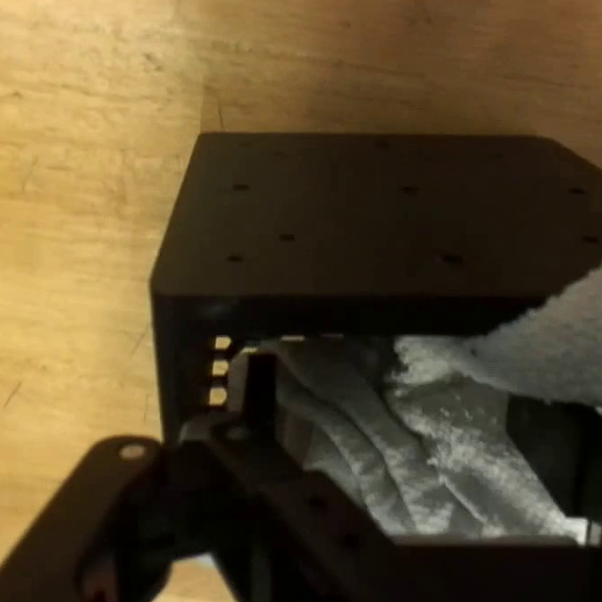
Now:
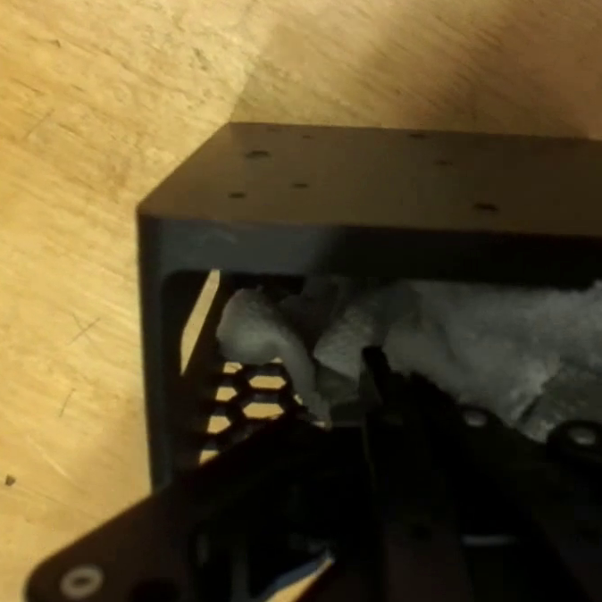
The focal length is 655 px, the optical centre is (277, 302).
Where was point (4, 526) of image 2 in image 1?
hidden
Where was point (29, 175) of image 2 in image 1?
[39, 222]
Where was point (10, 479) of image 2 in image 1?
hidden
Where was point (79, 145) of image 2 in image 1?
[72, 180]
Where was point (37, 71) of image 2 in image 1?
[10, 126]
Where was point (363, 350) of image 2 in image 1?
moved
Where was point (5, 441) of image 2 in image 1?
hidden
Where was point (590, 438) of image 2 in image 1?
on the gripper
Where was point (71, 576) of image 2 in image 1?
on the gripper
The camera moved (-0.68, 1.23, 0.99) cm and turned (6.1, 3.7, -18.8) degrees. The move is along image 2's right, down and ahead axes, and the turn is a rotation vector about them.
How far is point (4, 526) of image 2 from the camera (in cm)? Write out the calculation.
Match in image 1: hidden, so can't triangulate
Depth ≈ 32.2 cm
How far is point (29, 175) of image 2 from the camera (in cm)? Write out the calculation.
Match in image 1: (39, 222)
Lens distortion: small
Without the rotation = (39, 222) rotated by (-6.1, -3.7, 18.8) degrees = (22, 210)
Disparity in y = 210 − 175 = 35 px
Pixels from centre = 210 − 302 = -92 px
Depth = (focal length × move down − pixels from centre × move ahead) ÷ disparity = (655 × 1.23 − (-92) × 0.99) ÷ 35 = (805.65 − (-91.08)) ÷ 35 = 896.73 ÷ 35 = 25.6 cm
